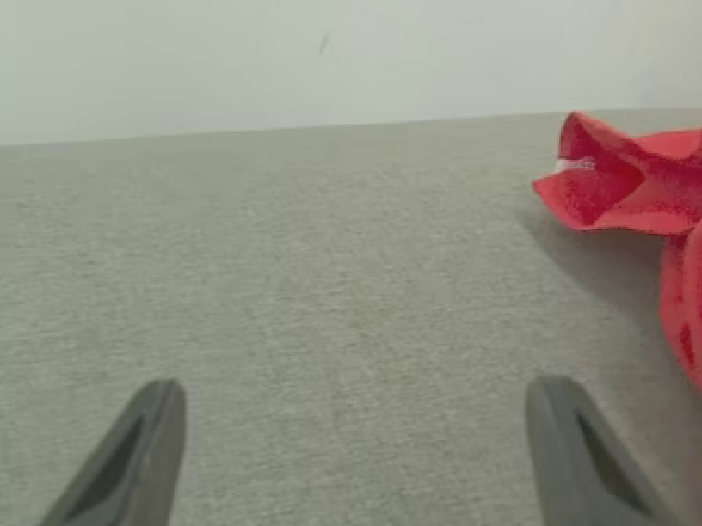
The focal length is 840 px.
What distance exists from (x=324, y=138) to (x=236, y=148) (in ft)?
0.154

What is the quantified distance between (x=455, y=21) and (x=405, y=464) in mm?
480

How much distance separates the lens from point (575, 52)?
2.227 ft

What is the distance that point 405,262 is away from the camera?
1.004 feet

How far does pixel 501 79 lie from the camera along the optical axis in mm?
668

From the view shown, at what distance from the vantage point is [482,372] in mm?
252

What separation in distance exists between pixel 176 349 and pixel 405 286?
3.31 inches

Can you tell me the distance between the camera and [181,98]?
592mm

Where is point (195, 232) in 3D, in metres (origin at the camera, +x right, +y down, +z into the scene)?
(-0.058, -0.011, 0.315)

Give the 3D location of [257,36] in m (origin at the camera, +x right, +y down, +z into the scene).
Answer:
(-0.064, -0.151, 0.591)

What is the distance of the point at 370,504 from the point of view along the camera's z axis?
0.670ft

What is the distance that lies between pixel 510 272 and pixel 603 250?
46 mm

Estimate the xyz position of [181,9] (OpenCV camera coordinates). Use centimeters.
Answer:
(-11.0, -16.3, 56.7)

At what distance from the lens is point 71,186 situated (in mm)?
353

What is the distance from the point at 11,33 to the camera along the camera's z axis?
0.538 meters

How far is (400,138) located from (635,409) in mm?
226

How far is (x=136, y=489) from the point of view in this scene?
85 millimetres
